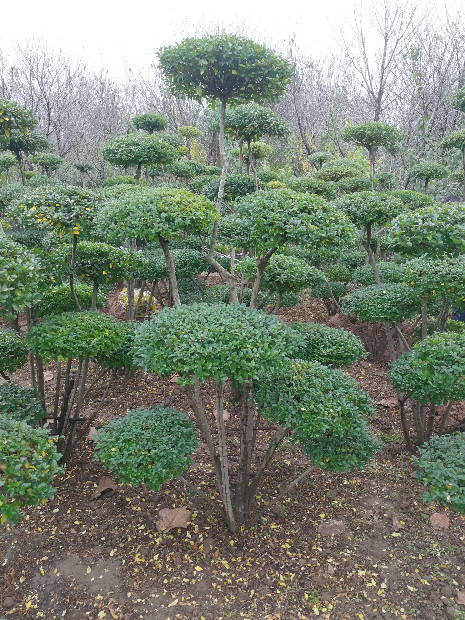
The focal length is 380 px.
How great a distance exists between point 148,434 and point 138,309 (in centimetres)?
434

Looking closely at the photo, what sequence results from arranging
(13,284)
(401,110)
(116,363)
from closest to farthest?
1. (13,284)
2. (116,363)
3. (401,110)

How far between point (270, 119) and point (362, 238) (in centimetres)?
290

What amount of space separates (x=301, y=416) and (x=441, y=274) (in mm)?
1942

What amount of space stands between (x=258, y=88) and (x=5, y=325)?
18.4 feet

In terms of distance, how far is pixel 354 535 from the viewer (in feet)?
9.28

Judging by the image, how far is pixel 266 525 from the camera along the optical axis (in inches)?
114

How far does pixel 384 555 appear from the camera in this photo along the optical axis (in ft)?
8.79

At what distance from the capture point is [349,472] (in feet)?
11.3

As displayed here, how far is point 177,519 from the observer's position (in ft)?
9.45

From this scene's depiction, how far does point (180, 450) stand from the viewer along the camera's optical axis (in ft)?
8.08

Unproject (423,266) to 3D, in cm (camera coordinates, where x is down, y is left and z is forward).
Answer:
(-41, -180, 354)

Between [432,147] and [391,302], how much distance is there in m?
8.23

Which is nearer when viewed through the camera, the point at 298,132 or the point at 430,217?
the point at 430,217

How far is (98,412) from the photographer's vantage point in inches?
168

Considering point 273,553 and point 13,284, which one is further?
point 273,553

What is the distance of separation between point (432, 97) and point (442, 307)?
28.3 ft

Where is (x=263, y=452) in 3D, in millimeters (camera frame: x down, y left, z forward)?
(1396, -309, 3713)

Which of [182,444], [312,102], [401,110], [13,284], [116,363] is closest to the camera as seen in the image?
[13,284]

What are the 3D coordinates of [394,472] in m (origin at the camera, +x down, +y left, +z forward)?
(1.49, -1.48, 3.45)

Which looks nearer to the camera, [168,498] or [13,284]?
[13,284]

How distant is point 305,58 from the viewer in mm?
13938

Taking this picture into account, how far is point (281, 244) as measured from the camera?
2.66 m
